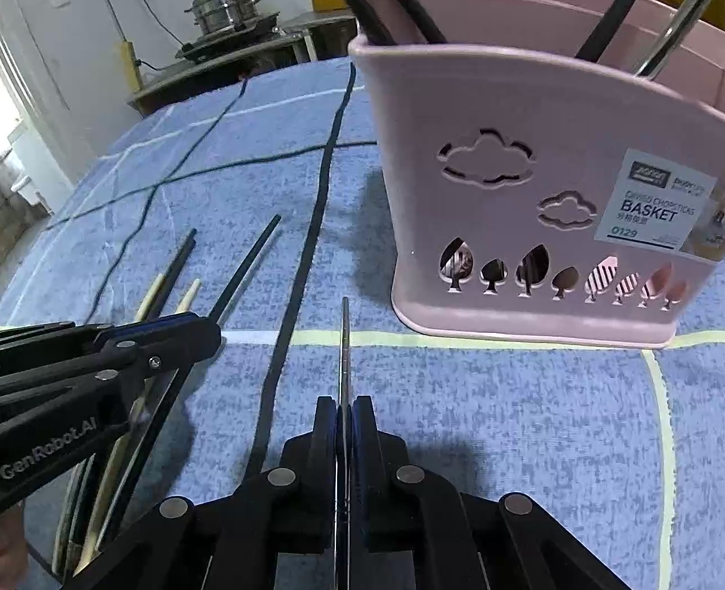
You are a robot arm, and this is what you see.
sensor-to-pixel 498,265 distance:
118 millimeters.
lens-to-pixel 256,44 distance:
891 millimeters.
pixel 166,403 depth value:
139 millimeters.
depth of pixel 71,396:
63 millimeters.
farther object (pixel 605,144 | pixel 365,218):
Pixel 365,218.
direct distance pixel 365,218–pixel 605,144:
139 millimeters.
depth reading for pixel 229,525:
56 millimeters.
